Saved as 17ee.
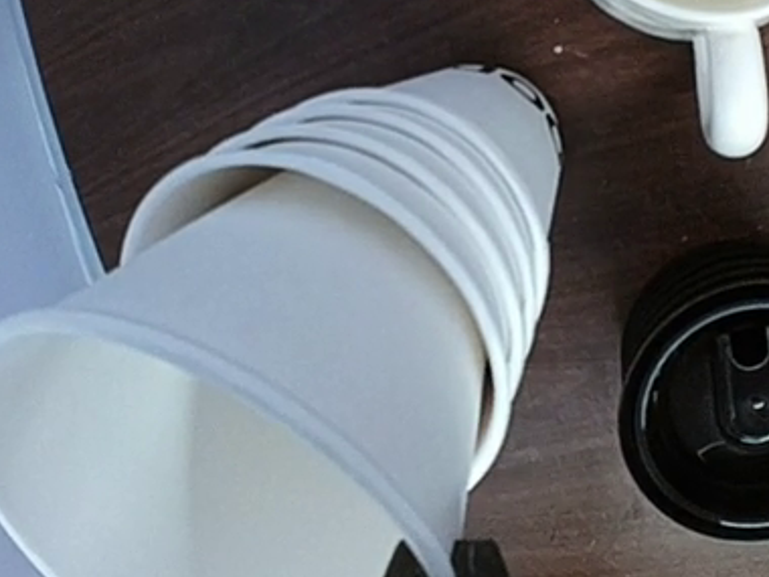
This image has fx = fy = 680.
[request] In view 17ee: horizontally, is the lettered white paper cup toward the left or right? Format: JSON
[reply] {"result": "left"}
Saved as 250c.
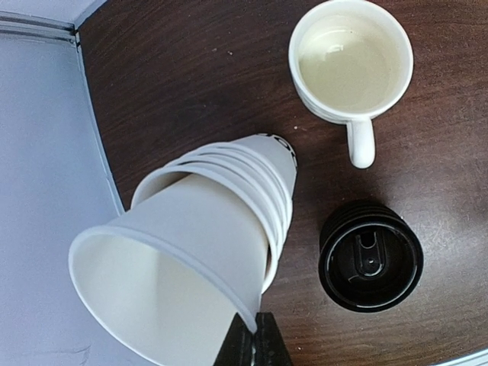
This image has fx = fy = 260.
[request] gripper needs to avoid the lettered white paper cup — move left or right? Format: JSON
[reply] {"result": "right"}
